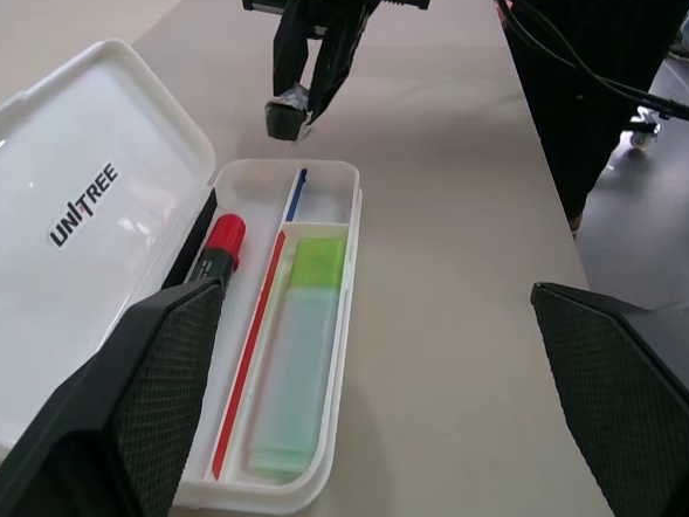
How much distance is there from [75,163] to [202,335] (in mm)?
169

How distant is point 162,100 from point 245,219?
0.092 metres

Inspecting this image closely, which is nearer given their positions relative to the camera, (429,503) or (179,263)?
(429,503)

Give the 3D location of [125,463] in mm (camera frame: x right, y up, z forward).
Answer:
(-29, -27, 60)

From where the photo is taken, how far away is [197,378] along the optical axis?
85 millimetres

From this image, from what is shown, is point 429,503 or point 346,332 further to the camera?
point 346,332

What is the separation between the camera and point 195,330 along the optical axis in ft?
0.277

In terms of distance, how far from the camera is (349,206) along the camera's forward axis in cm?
27.5

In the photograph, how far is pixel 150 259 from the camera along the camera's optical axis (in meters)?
0.239

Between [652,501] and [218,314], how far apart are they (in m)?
0.082

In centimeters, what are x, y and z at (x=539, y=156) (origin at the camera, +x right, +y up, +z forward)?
(13.4, 7.1, 31.7)

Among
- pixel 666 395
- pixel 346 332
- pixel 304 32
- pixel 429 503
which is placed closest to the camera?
pixel 666 395

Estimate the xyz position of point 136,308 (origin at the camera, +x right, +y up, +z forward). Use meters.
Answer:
(-0.035, -0.008, 0.076)

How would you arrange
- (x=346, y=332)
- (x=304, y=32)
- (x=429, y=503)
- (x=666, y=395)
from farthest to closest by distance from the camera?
(x=304, y=32) > (x=346, y=332) > (x=429, y=503) > (x=666, y=395)

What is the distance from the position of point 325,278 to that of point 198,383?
0.490 feet

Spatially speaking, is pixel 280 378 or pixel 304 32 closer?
pixel 280 378

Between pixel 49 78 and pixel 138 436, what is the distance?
215 mm

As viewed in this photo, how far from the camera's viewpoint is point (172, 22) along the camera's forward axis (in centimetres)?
54.6

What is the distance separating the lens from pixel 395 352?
0.206 metres

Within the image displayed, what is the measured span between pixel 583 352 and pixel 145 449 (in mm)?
73

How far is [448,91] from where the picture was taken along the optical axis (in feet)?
1.271

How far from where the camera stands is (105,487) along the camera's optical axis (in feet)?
0.197

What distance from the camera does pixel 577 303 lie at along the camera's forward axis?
0.272 ft
